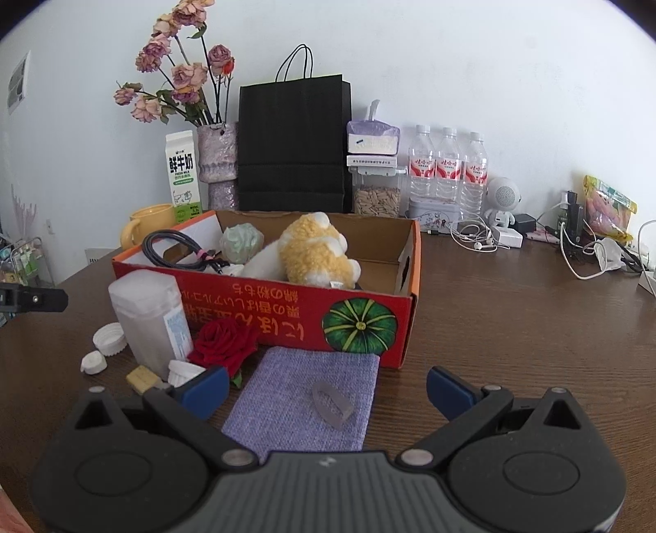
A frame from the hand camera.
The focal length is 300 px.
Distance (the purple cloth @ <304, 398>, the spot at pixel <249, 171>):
59.4 cm
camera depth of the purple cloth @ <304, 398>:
21.7 cm
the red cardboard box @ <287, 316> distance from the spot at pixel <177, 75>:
60.6 cm
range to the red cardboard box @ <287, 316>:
24.8 cm
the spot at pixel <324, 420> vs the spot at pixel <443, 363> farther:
the spot at pixel <443, 363>
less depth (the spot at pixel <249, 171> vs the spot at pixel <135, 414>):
the spot at pixel <135, 414>
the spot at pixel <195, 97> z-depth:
52.4 cm
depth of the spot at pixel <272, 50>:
58.0 cm
